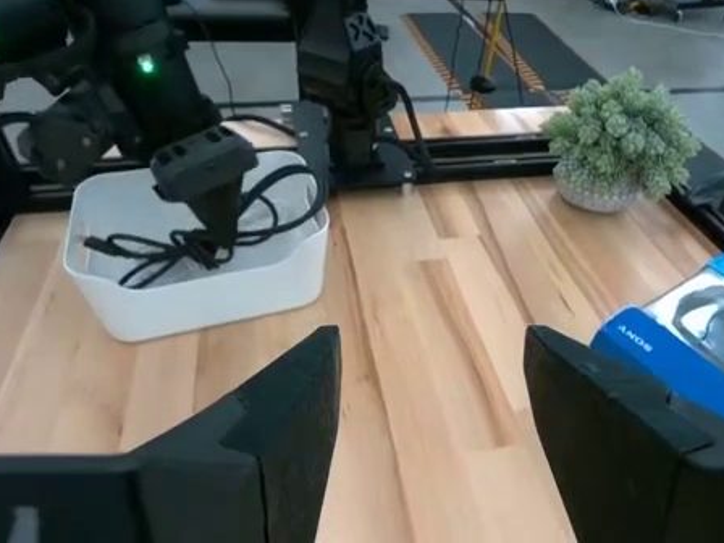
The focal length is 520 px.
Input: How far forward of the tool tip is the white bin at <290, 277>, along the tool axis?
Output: Roughly 298 mm.
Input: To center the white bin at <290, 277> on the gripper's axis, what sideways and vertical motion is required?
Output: It's 95 mm left and 112 mm down.
